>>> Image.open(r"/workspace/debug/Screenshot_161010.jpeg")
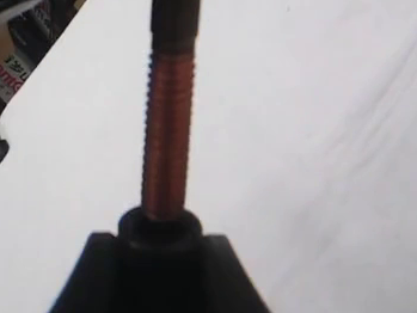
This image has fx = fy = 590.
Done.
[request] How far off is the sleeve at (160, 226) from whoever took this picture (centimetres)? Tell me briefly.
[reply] 11.0 centimeters, roughly.
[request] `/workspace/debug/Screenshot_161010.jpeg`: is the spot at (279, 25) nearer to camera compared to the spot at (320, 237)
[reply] nope
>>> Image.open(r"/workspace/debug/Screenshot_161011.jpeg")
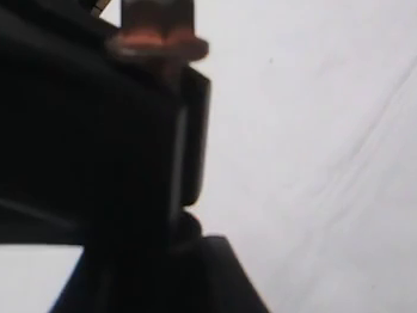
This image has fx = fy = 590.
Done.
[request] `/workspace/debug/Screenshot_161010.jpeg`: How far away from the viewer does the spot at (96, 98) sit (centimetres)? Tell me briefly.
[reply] 49.3 centimeters.
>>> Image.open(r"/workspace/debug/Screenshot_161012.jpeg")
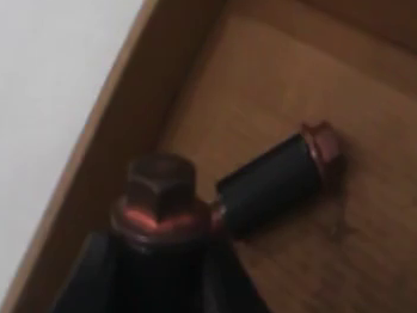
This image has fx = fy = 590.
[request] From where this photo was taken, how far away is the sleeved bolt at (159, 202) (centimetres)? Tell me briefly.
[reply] 11.1 centimeters.
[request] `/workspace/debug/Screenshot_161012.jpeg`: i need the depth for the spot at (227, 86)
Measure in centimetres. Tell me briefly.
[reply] Around 23.5 centimeters.
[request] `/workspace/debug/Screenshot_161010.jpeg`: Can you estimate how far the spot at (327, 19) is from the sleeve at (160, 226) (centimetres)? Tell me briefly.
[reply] Looks like 31.4 centimeters.
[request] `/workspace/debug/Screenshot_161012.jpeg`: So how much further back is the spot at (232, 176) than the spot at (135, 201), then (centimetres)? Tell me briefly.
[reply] The spot at (232, 176) is farther by 10.0 centimeters.
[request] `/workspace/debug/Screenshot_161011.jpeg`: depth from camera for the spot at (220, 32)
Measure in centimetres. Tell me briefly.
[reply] I'd estimate 47.7 centimeters.
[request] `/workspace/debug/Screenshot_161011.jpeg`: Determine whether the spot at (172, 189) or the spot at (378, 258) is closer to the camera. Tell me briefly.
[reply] Going with the spot at (172, 189).
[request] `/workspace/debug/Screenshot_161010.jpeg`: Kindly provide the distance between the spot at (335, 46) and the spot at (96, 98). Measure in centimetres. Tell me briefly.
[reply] About 21.0 centimeters apart.
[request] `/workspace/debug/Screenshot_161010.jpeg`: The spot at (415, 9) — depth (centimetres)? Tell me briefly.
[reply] It's roughly 35.9 centimeters from the lens.
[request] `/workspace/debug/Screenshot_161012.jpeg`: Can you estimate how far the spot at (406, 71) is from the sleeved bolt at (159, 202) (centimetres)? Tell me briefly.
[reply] 13.8 centimeters
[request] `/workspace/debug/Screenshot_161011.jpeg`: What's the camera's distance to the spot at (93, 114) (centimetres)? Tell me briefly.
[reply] Its depth is about 9.5 centimeters.
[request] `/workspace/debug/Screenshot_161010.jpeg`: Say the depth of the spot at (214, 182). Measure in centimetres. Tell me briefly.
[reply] It's about 38.3 centimeters away.
